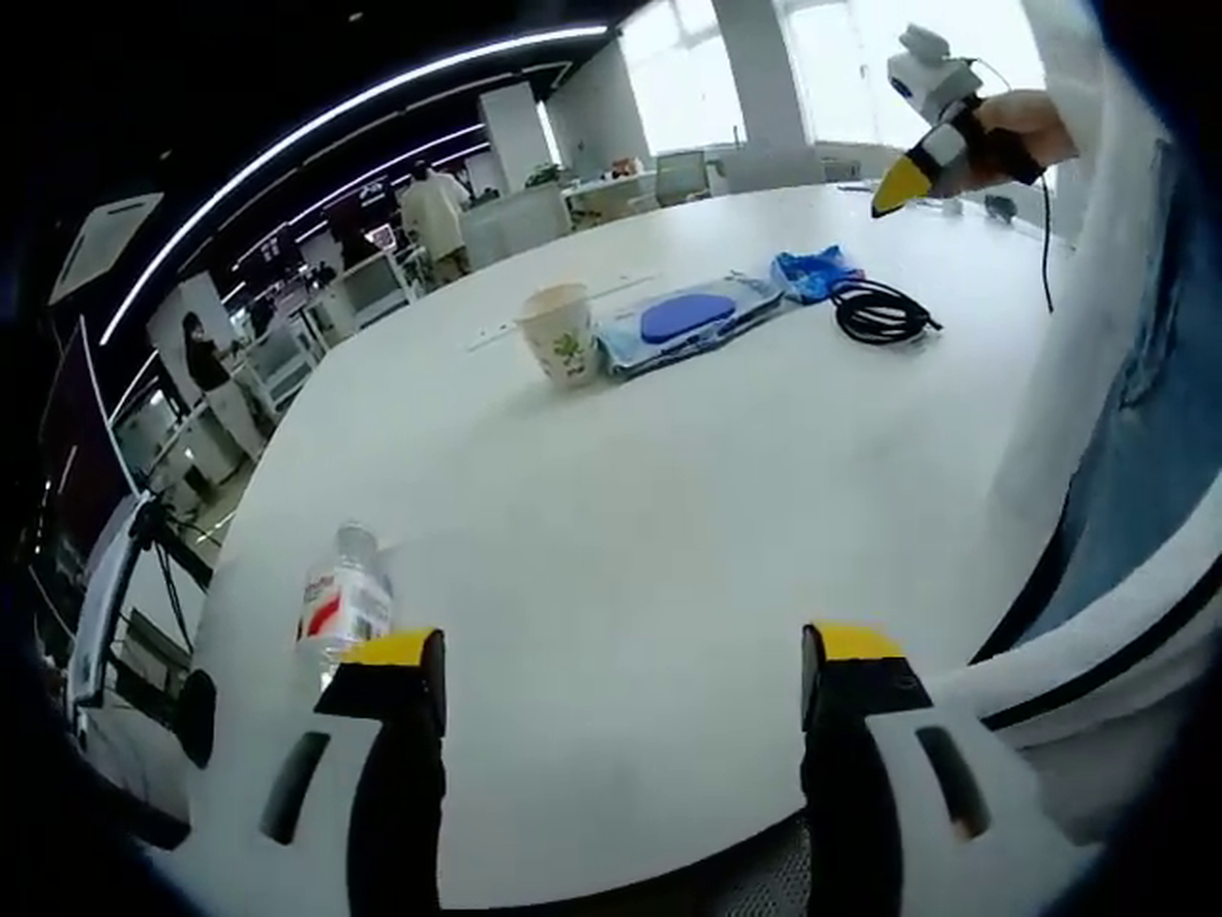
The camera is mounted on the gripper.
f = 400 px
If the image is turned a quarter turn counterclockwise, does the blue packet at (x=816, y=272) end up higher or lower than the paper cup?
Answer:
higher
If I nudge the blue packet at (x=816, y=272) closer to the paper cup, which way does it travel in the photo, left or right?
Answer:
left
